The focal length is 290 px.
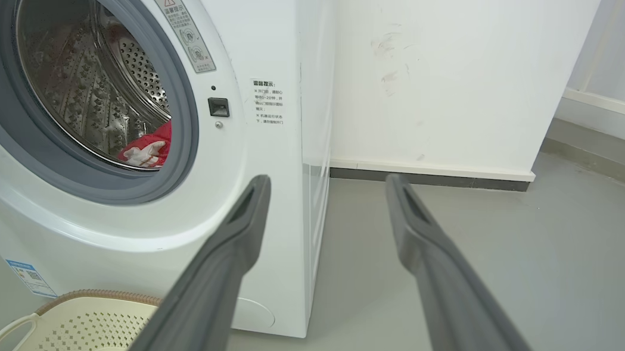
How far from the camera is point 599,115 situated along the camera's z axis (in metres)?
1.182

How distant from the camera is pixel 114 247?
49.6cm

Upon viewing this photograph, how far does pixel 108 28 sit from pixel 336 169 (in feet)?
2.459

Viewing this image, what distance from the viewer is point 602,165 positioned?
3.470 feet

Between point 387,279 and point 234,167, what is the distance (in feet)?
1.661

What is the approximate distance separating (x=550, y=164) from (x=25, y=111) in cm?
155.7

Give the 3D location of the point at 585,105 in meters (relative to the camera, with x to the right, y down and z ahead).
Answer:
(1.194, -0.308, 1.191)

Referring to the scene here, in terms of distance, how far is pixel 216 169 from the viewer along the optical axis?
1.304ft

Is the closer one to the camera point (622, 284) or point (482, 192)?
point (622, 284)

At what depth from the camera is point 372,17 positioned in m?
0.785

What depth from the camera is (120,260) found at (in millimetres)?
511

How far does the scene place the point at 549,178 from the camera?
1.035 metres

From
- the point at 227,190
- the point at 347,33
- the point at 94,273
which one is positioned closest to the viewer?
the point at 227,190

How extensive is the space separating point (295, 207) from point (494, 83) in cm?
75.4

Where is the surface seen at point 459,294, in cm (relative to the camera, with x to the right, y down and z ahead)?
(3.5, 2.8, 6.8)

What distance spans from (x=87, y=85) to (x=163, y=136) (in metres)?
0.271

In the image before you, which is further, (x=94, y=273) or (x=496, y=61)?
(x=496, y=61)

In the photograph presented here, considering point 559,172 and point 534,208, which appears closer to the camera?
point 534,208

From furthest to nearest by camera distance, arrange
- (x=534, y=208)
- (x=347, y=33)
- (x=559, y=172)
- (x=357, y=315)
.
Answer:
(x=559, y=172) > (x=534, y=208) > (x=347, y=33) > (x=357, y=315)

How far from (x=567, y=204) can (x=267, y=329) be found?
3.308 ft

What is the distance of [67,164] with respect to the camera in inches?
18.80

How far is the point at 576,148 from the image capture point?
111.9 cm

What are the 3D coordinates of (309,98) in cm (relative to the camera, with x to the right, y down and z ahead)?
(-0.4, -9.6, 35.9)
